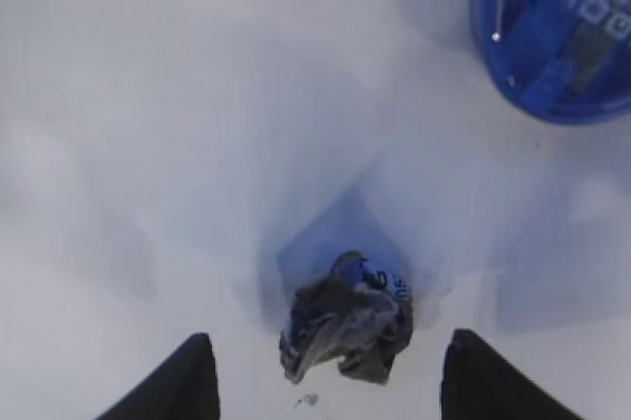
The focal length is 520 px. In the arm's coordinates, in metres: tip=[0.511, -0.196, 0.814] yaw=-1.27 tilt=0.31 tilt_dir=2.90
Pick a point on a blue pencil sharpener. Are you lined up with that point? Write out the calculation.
Blue pencil sharpener: pixel (570, 55)
Going straight down, the gripper lands at: (325, 345)
Gap right in the image ≈ 0.036 m
Gap up in the image ≈ 0.067 m
Image right, in the arm's axes = (cos(yaw), sin(yaw)) = (cos(-1.27), sin(-1.27)) = (0.296, -0.955)
Image up, in the arm's axes = (-sin(yaw), cos(yaw)) = (0.955, 0.296)
Move = gap right × image right + gap up × image up = 0.036 × (0.296, -0.955) + 0.067 × (0.955, 0.296) = (0.075, -0.015) m
Goal = tip + move = (0.511, -0.196) + (0.075, -0.015) = (0.586, -0.211) m
Distance to move = √(0.075² + (-0.015)²) = 0.076 m
Lined up (within 0.02 m)? 0.076 ≥ 0.02, so no
